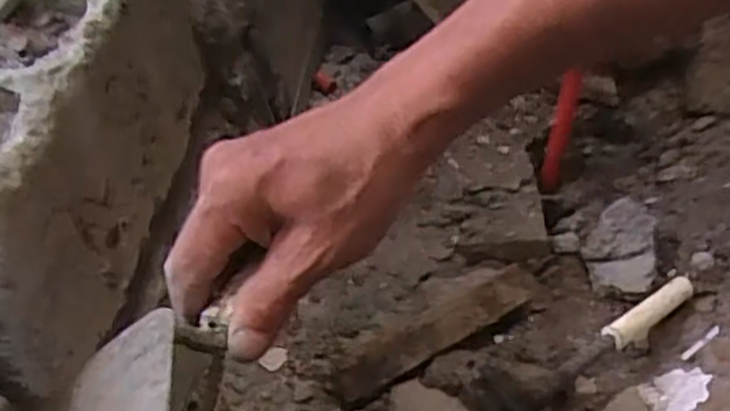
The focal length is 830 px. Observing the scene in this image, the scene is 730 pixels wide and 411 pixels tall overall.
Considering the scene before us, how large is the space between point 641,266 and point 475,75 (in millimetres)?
575

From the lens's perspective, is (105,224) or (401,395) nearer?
(105,224)

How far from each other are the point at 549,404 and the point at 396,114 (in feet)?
1.61

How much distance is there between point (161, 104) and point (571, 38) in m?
0.36

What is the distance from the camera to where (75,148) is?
49.0 cm

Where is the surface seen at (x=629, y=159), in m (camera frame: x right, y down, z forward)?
(0.344, -0.060, 1.046)

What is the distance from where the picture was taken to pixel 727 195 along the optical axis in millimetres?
921

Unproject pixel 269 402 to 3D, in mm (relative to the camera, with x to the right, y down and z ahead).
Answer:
(-89, 187, 790)

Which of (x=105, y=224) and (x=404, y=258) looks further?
(x=404, y=258)

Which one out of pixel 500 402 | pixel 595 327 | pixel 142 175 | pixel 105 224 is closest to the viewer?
pixel 105 224

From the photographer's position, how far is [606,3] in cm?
35.0

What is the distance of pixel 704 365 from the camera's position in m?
0.81

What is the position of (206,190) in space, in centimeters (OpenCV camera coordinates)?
(-6.9, -0.6, 37.5)

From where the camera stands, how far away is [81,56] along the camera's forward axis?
51.2 centimetres

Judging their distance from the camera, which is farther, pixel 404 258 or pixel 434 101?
pixel 404 258

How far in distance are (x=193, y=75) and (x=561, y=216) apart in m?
0.48

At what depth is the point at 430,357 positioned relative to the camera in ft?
2.64

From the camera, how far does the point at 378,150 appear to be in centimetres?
37.0

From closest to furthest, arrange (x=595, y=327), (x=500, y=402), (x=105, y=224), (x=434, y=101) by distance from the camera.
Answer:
(x=434, y=101) < (x=105, y=224) < (x=500, y=402) < (x=595, y=327)

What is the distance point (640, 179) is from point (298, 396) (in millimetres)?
498

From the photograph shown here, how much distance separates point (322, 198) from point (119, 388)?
12.1 cm

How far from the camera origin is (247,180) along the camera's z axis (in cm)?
36.5

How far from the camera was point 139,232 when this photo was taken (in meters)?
0.58
